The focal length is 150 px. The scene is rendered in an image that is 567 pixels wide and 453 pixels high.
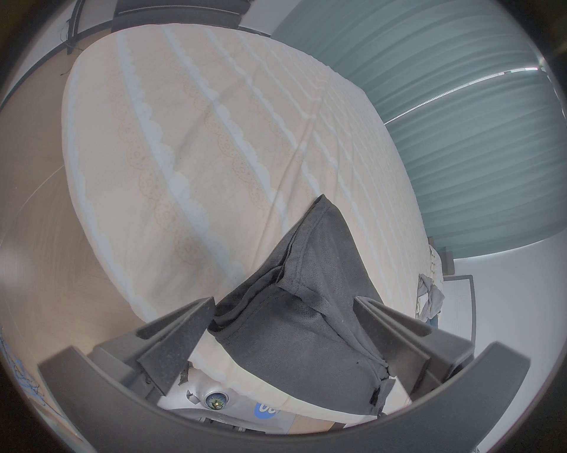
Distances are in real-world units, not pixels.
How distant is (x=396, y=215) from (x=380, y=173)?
15.0 cm

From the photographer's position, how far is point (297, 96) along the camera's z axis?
22.6cm

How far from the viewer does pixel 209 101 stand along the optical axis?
126 millimetres

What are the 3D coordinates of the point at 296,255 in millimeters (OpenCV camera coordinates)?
(14, 28, 145)

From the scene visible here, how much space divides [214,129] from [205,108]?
0.096 feet

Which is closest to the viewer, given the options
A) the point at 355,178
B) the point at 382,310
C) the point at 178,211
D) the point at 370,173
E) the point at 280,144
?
the point at 382,310

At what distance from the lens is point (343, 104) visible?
1.219 feet

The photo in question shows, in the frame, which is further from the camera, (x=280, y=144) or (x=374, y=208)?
(x=374, y=208)

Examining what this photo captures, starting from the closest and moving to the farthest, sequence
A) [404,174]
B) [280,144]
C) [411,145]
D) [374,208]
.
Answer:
[280,144] → [374,208] → [404,174] → [411,145]

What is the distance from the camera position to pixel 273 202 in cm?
15.1

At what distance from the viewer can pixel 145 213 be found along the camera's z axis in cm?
8.6

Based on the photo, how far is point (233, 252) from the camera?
0.120 m

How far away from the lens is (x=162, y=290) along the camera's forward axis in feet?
0.282

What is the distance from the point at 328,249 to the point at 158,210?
16.9cm

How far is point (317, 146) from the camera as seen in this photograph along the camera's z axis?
22.0cm

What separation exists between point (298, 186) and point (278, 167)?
34mm

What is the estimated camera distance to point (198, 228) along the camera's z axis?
0.351 feet

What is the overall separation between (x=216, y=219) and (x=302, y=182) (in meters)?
0.114

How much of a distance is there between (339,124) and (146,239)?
402mm

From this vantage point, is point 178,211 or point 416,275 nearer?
point 178,211

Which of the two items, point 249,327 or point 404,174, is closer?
point 249,327

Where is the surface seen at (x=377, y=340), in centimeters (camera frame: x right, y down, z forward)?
(5.1, 6.1, 6.2)

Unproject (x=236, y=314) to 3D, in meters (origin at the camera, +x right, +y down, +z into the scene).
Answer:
(-0.034, 0.066, 0.103)
